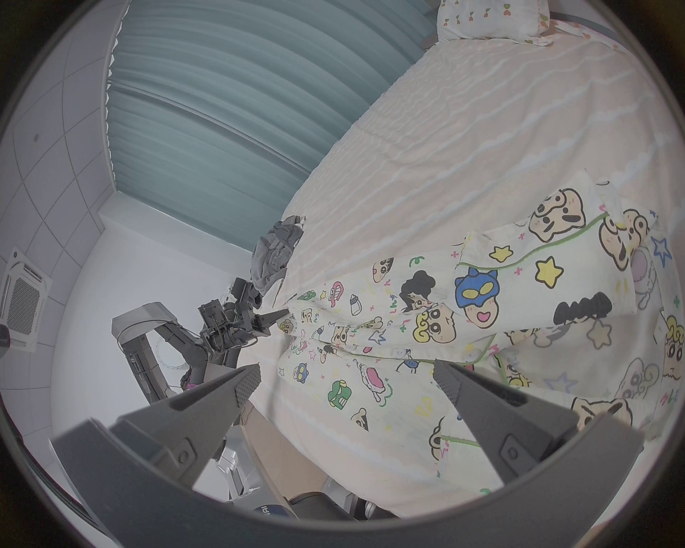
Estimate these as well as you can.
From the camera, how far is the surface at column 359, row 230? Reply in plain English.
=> The camera sees the surface at column 359, row 230 at a depth of 0.386 meters.
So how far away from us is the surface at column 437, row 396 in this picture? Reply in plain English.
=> From the viewpoint of this photo, the surface at column 437, row 396 is 0.147 meters away.
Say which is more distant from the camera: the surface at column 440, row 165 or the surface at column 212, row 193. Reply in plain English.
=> Seen from the camera, of the surface at column 440, row 165 and the surface at column 212, row 193 the further one is the surface at column 212, row 193.
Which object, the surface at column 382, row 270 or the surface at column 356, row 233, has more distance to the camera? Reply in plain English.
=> When the surface at column 382, row 270 and the surface at column 356, row 233 are compared by camera distance, the farther is the surface at column 356, row 233.
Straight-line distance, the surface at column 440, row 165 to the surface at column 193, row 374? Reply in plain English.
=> The 3D distance between the surface at column 440, row 165 and the surface at column 193, row 374 comes to 2.749 meters.
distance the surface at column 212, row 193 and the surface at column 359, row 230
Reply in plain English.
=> The 3D distance between the surface at column 212, row 193 and the surface at column 359, row 230 comes to 2.135 meters.
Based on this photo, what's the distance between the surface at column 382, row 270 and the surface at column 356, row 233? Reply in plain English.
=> The 3D distance between the surface at column 382, row 270 and the surface at column 356, row 233 comes to 0.149 meters.
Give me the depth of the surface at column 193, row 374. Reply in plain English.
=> The distance from the camera to the surface at column 193, row 374 is 1.653 meters.
